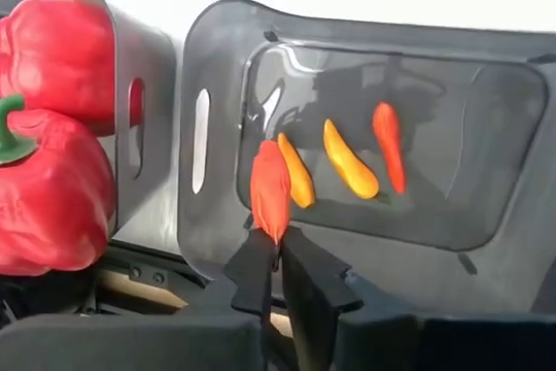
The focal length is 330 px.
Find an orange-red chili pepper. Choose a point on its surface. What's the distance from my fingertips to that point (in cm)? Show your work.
Where the fingertips would meet: at (271, 247), depth ≈ 11.0 cm
Orange-red chili pepper: at (385, 119), depth ≈ 21.1 cm
Ahead = object depth - fingertip depth = 21.1 - 11.0 = 10.1 cm
Right of the fingertips ≈ 8.2 cm
Down from the fingertips ≈ -6.3 cm
Straight-line distance = √(ahead² + right² + down²) = √(10.1² + 8.2² + (-6.3)²) = 14.5 cm
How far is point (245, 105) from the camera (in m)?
0.24
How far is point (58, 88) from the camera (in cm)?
17.3
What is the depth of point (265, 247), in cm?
8.7
